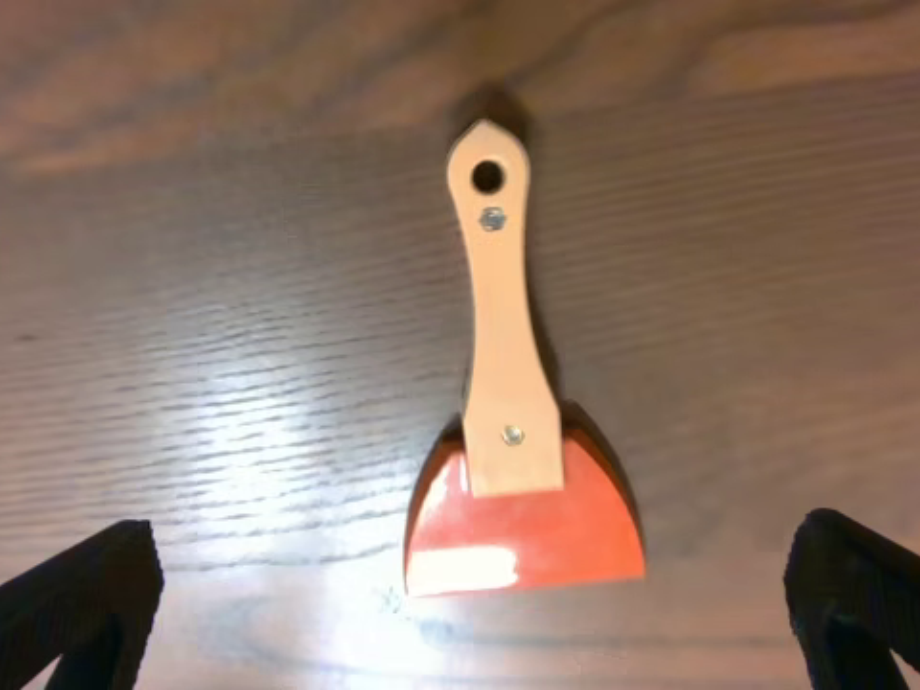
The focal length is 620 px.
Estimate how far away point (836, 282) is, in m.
0.216
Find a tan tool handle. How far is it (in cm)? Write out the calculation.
Pixel: (512, 424)
Edges: (484, 121), (517, 491)
Apparent span = sqrt((517 - 484)^2 + (491 - 121)^2) = 371 px
Actual span ≈ 12.7 cm
Distance from the camera = focal length * actual span / apparent span = 620 * 12.7 / 371 = 21.2 cm
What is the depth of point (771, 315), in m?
0.220
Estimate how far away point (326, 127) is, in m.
0.199
